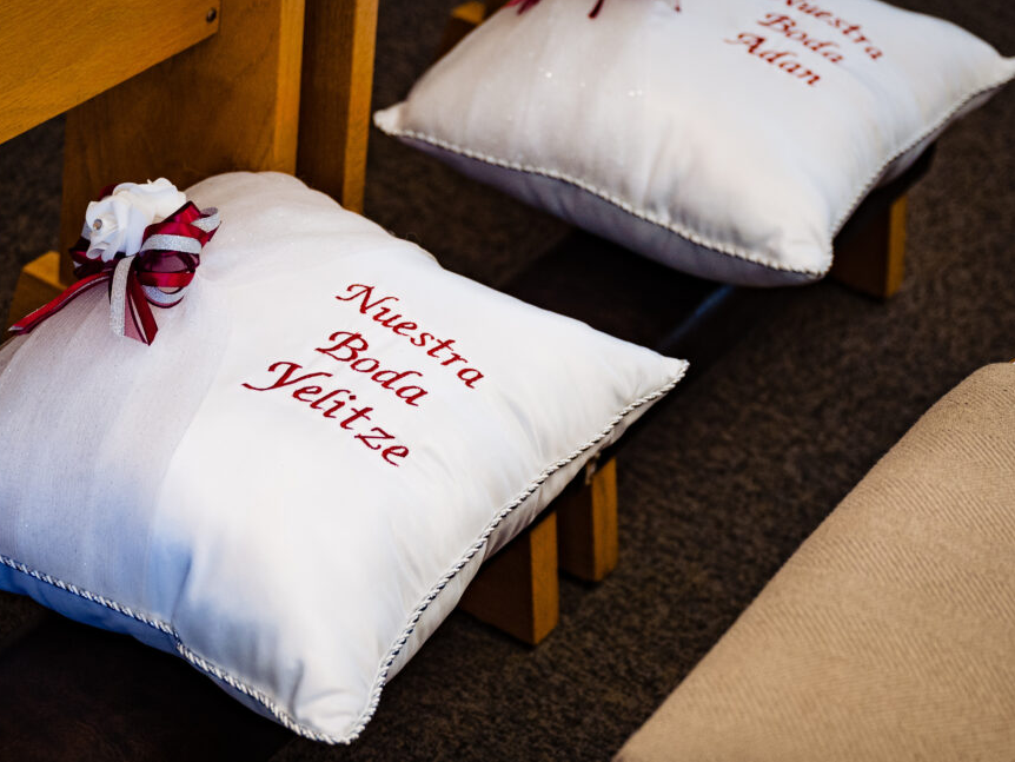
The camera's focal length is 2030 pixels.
From the viewpoint of this photo, the wooden bench leg at pixel (x=519, y=583) is 138 cm away.
From the viewpoint of this photo, the white fabric rose is 115 cm away.
From the viewpoint of this photo, the white pillow at pixel (x=267, y=451) is 105 cm away.
From the viewpoint of this photo, the ribbon bow at pixel (x=140, y=275) is 111 cm away.
From the viewpoint of this photo, the point at (x=539, y=94) is 136 cm away.
